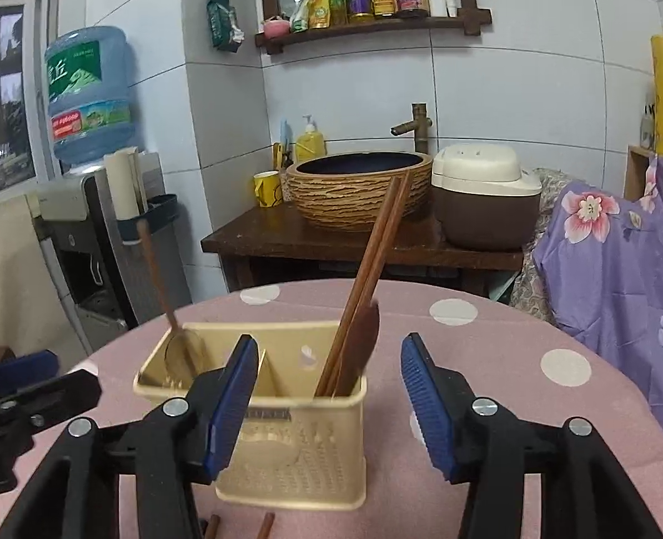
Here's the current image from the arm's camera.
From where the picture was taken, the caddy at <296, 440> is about 18.5 centimetres away.
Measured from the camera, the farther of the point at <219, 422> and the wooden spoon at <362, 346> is the wooden spoon at <362, 346>.
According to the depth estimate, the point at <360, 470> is 21.3 centimetres from the camera.
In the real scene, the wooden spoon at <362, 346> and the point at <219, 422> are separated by 11.0 centimetres, point to point.
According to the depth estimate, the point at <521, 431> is 7.0 centimetres from the camera.
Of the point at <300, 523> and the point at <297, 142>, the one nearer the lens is the point at <300, 523>.
